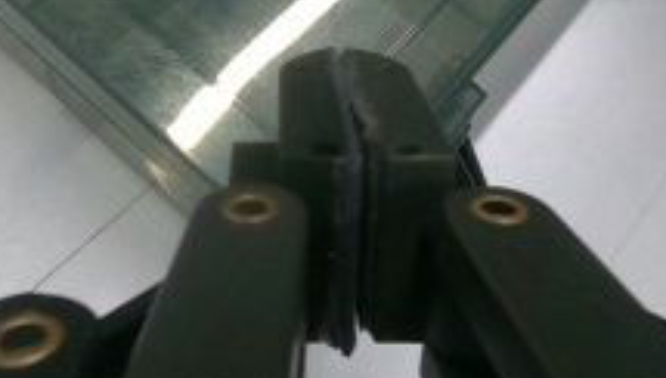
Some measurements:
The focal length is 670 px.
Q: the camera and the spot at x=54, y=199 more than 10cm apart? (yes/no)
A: yes
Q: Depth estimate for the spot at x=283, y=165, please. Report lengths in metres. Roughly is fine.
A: 0.09m
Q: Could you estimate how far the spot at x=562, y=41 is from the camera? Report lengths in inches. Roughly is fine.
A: 8in
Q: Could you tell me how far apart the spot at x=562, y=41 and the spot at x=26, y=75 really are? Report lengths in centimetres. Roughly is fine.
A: 14cm
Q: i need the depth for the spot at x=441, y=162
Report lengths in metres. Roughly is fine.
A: 0.09m
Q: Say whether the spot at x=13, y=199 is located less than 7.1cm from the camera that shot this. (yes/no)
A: no
